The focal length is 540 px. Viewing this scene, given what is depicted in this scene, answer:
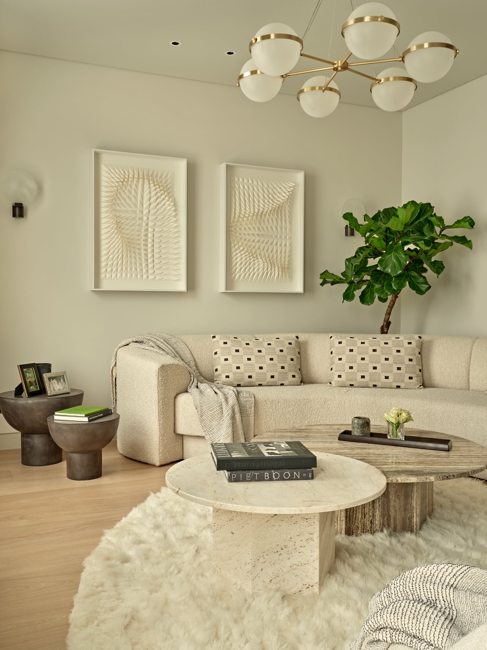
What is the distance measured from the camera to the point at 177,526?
2275mm

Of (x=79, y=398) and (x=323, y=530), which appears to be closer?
(x=323, y=530)

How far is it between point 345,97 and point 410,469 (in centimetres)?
367

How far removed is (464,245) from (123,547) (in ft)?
11.1

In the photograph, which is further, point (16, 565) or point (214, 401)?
point (214, 401)

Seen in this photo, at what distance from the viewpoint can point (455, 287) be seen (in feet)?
14.8

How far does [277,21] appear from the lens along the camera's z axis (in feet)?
11.4

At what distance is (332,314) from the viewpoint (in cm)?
487

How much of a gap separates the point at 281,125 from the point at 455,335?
2.27 metres

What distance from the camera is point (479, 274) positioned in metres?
4.31

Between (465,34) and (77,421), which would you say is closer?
(77,421)

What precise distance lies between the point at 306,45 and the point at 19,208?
228 centimetres

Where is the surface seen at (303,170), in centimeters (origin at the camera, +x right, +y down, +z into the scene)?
(52, -133, 471)

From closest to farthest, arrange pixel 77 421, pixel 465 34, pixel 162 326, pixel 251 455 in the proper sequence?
1. pixel 251 455
2. pixel 77 421
3. pixel 465 34
4. pixel 162 326

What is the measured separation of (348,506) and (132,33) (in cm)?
329

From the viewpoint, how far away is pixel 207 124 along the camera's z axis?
4387mm

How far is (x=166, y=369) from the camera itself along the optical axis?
3344 mm

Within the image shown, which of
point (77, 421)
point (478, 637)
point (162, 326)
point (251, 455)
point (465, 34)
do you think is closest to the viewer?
point (478, 637)

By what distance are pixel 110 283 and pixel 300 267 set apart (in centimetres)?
160

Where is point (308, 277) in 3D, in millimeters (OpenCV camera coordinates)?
(572, -422, 4793)

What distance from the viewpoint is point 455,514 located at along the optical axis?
2420 mm

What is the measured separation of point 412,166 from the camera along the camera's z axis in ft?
16.4

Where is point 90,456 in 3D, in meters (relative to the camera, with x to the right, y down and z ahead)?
(-0.88, 0.75, 3.11)
